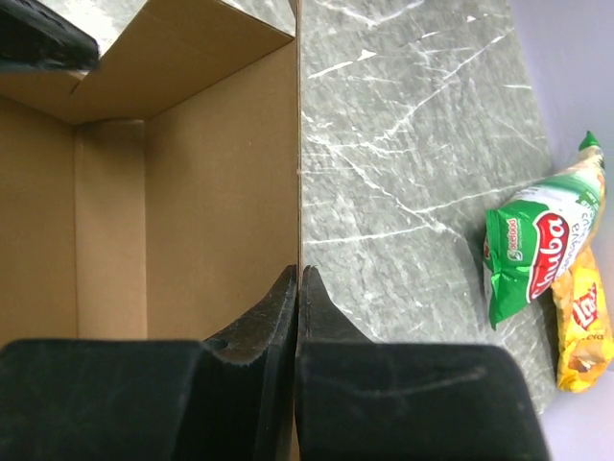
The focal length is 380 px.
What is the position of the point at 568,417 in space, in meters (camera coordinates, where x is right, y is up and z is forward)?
(0.420, -0.311, 0.615)

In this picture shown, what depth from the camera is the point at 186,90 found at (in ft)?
0.78

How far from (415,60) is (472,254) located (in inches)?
10.56

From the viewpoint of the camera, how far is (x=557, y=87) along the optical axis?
0.56 m

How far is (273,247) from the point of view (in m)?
0.19

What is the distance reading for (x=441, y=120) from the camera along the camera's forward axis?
491 mm

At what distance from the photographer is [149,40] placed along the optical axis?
0.611 ft

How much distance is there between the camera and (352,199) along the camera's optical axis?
0.43m

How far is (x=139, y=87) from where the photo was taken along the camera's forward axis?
9.27 inches

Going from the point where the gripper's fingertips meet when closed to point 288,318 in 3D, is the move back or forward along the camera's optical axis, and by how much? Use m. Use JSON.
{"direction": "back", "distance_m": 0.055}

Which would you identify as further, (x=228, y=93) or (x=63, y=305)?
(x=63, y=305)

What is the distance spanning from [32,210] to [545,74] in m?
0.67

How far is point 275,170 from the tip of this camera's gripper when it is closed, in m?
0.06

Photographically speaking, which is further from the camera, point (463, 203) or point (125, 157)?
point (463, 203)

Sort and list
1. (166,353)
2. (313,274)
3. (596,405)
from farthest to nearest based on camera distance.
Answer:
(596,405)
(313,274)
(166,353)

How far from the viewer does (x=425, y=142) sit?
1.572ft

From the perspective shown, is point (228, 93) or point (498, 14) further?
point (498, 14)

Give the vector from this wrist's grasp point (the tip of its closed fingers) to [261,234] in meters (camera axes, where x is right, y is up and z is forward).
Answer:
(-0.022, 0.015, 0.048)

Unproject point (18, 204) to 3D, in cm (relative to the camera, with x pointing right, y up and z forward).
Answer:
(-19.7, 1.6, 24.9)

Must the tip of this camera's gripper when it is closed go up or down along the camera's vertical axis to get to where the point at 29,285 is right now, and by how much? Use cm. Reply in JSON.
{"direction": "down", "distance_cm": 2.0}

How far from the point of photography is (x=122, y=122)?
11.52 inches

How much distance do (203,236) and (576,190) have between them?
0.47 metres

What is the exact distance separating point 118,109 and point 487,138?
0.47m

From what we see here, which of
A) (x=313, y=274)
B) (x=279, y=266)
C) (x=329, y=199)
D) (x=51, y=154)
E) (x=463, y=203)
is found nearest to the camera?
(x=313, y=274)

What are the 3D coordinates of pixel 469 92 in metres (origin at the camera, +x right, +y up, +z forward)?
(0.214, 0.187, 0.515)

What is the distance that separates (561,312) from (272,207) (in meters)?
0.53

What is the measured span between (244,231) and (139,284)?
142 mm
